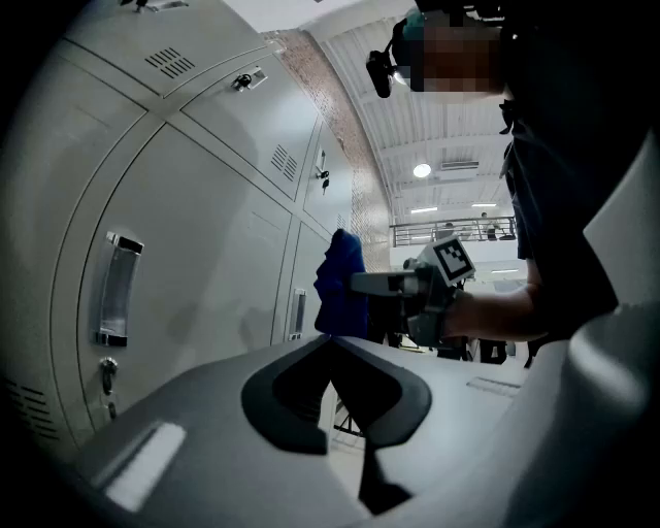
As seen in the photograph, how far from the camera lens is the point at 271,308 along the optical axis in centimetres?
24.9

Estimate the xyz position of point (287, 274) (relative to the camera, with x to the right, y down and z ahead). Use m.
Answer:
(-0.082, 0.024, 0.290)

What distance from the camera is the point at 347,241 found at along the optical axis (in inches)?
8.08

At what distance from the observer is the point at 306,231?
360 mm

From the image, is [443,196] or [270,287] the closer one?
[270,287]

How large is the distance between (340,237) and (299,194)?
0.20 meters

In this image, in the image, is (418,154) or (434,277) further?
(418,154)

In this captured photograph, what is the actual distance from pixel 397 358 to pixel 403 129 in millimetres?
4820

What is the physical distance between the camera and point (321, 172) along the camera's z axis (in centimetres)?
44.7

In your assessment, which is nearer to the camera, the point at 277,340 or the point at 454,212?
the point at 277,340

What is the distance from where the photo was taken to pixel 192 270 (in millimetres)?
143

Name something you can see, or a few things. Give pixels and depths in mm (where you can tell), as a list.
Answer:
- railed gallery [465, 229]: 3889 mm
- pull handle [114, 289]
- round lamp [421, 170]: 3811 mm
- ribbed metal ceiling [442, 104]

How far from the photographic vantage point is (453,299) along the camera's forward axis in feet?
0.57

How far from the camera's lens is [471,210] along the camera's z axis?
13.320 feet

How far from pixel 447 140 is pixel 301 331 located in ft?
17.03

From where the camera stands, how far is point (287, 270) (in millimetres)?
290

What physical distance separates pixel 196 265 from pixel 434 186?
561.1 centimetres

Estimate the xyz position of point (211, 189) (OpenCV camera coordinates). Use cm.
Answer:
(-15.5, -9.6, 16.4)
